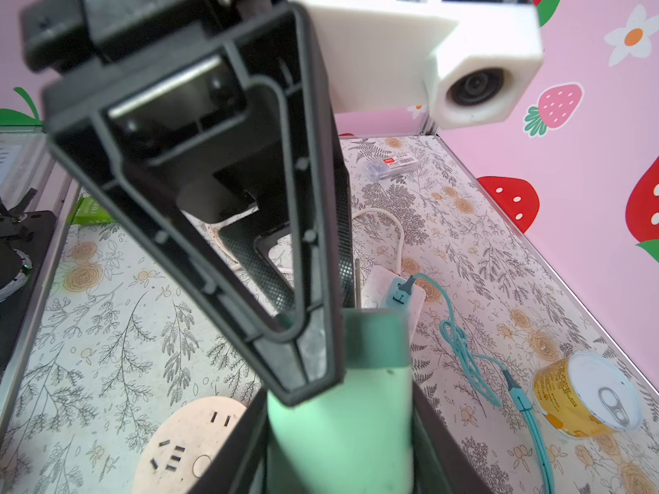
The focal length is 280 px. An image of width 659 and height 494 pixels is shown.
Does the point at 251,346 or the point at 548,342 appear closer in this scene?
the point at 251,346

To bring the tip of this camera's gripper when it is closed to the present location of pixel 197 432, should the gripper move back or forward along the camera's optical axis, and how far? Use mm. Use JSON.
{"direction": "forward", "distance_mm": 158}

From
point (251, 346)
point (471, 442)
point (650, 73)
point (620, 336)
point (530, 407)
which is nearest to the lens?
point (251, 346)

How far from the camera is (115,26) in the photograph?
6.4 centimetres

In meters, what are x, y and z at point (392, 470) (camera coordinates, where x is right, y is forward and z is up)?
(0.017, 0.074, -0.055)

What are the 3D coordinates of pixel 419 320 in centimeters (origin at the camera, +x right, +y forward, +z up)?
(12.4, 37.8, -9.5)

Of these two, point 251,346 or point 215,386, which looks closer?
point 251,346

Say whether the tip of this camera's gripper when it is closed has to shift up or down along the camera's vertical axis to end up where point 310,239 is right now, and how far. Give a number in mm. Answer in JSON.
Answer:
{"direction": "up", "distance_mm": 50}

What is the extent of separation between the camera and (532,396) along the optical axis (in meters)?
0.335

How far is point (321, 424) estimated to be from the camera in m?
0.075

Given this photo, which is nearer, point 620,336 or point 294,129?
point 294,129

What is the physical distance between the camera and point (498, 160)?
56.7 cm

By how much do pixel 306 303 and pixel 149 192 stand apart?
0.146 feet

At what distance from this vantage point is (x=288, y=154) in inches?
2.52

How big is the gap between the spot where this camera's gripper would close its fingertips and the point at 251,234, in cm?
7.4

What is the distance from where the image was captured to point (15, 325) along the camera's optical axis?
310 mm

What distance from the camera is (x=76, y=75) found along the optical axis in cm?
6.7

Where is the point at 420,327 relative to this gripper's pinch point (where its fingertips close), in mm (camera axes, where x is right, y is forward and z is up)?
(121, 277, -53)

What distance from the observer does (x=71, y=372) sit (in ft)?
0.969

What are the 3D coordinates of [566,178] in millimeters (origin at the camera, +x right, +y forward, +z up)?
(404, 452, 110)

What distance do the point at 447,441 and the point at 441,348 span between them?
1.066 feet

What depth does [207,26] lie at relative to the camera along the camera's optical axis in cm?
6.6

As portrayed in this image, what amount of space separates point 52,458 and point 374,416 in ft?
1.108

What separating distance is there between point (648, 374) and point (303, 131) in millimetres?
602

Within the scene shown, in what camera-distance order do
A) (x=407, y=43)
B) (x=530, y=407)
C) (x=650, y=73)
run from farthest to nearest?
(x=650, y=73) → (x=530, y=407) → (x=407, y=43)

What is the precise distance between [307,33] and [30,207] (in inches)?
21.19

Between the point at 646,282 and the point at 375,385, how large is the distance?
53.0 cm
